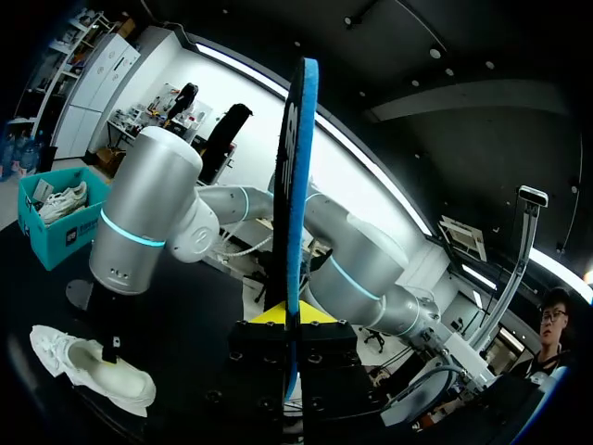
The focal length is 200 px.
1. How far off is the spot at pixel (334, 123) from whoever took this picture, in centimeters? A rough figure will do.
267 centimeters
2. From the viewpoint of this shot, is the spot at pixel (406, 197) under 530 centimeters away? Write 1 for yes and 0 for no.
1
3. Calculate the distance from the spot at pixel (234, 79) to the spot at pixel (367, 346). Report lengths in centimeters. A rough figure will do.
504 centimeters
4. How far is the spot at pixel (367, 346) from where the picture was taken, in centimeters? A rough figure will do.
275 centimeters
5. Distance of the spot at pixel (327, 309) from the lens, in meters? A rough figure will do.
0.30 meters
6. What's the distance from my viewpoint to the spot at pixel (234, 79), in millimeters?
2458 millimeters
